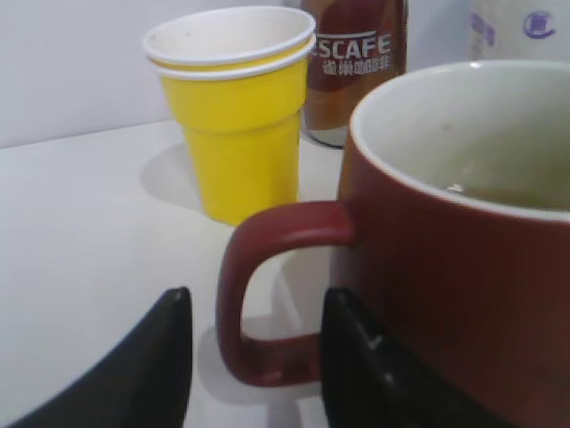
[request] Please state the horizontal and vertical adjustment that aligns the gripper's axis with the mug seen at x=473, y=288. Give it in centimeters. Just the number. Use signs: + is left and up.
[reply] -3.8, 2.6
